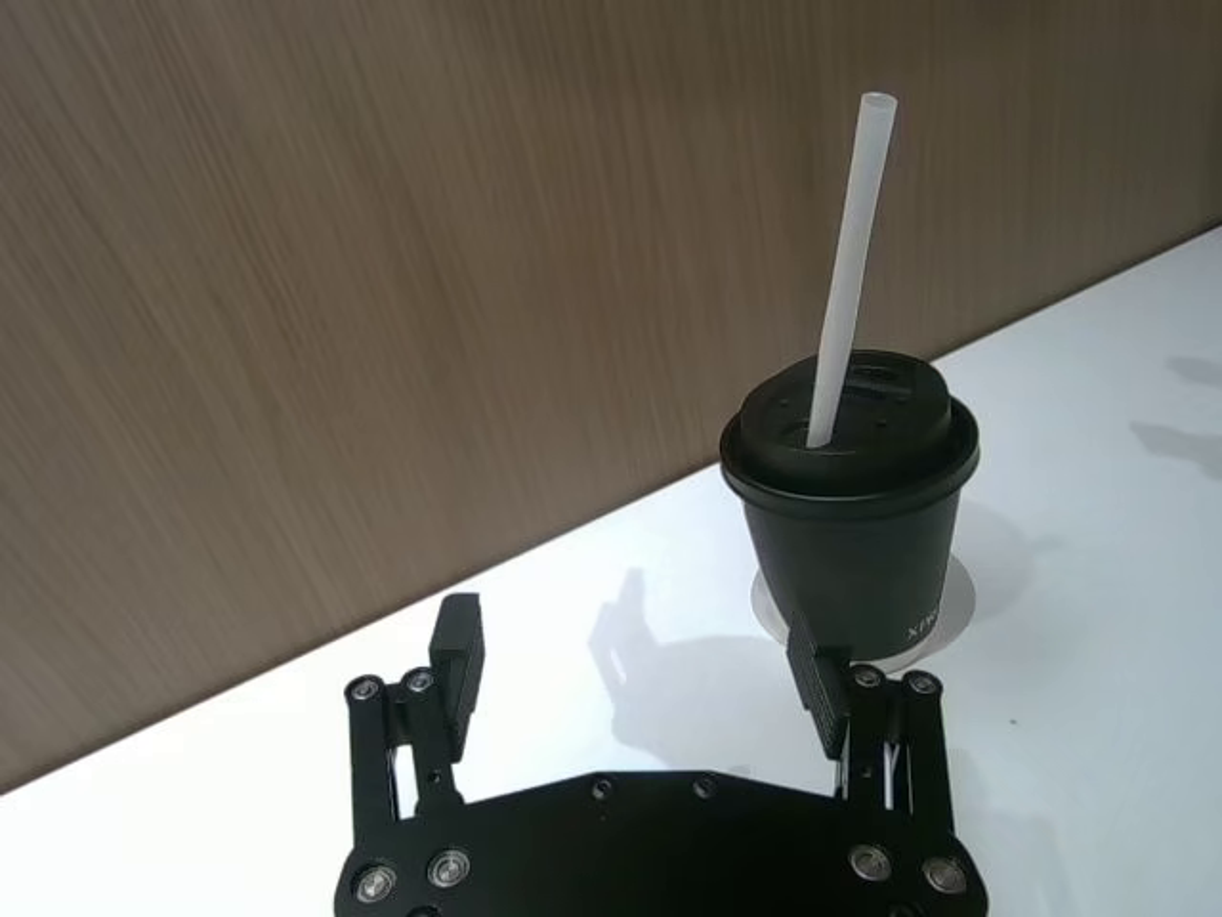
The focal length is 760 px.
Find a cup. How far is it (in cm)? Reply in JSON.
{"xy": [850, 516], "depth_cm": 24.5}
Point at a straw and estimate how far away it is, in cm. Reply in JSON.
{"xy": [875, 115], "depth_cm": 17.0}
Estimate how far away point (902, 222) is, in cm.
46.3
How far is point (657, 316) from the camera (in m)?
0.408
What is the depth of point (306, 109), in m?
0.298
